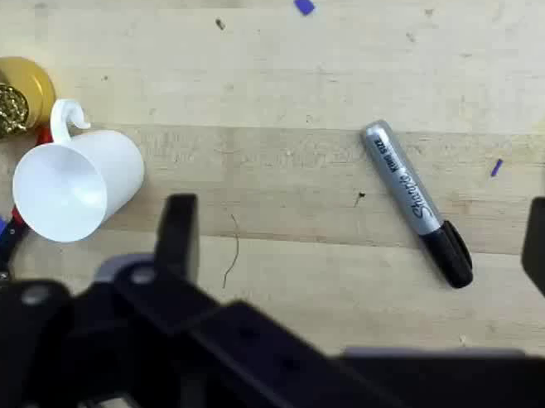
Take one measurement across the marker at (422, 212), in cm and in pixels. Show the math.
True size ≈ 13.9 cm
Opposite edges: (367, 126), (468, 283)
Size in pixels = √((468 - 367)² + (283 - 126)²) = 187 px
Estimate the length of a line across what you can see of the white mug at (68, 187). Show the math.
True size ≈ 9.5 cm
Opposite edges: (37, 233), (107, 130)
Size in pixels = √((107 - 37)² + (233 - 130)²) = 125 px
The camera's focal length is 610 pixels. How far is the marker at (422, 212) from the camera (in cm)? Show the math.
Distance from the camera = focal length × true size / size in pixels = 610 × 13.9 / 187 = 45.3 cm
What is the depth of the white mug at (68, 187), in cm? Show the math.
Distance from the camera = focal length × true size / size in pixels = 610 × 9.5 / 125 = 46.4 cm
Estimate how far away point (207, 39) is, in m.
0.470
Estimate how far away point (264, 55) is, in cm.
46.4
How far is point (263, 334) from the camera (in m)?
0.091
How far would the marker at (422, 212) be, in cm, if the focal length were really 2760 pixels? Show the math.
Distance from the camera = focal length × true size / size in pixels = 2760 × 13.9 / 187 = 205.2 cm
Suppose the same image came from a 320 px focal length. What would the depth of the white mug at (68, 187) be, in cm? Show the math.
Distance from the camera = focal length × true size / size in pixels = 320 × 9.5 / 125 = 24.3 cm
